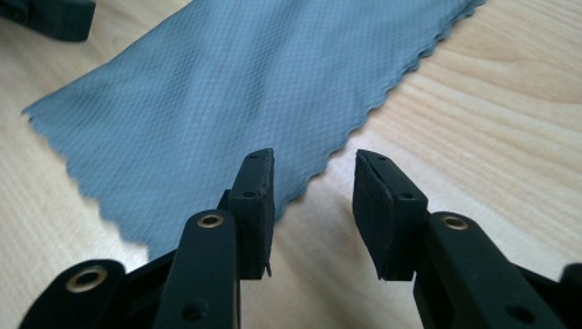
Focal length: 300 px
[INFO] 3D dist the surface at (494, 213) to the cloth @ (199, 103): 13.3 centimeters
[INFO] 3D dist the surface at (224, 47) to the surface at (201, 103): 3.6 centimeters
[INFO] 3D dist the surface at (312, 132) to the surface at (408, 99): 4.8 centimeters
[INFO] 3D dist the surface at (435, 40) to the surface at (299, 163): 9.8 centimeters
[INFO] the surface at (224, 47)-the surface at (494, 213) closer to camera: the surface at (494, 213)
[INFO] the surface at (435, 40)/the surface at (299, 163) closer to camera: the surface at (299, 163)
